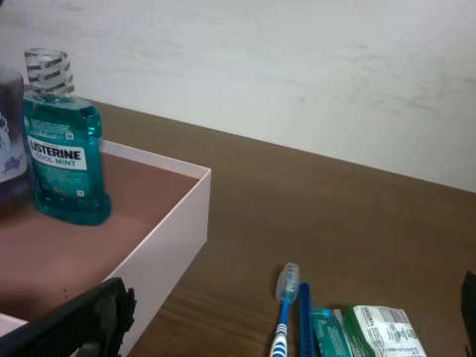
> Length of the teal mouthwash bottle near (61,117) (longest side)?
0.174 m
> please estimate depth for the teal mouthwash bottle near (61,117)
0.284 m
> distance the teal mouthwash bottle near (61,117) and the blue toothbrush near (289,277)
0.254 m
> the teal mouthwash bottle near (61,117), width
0.068 m
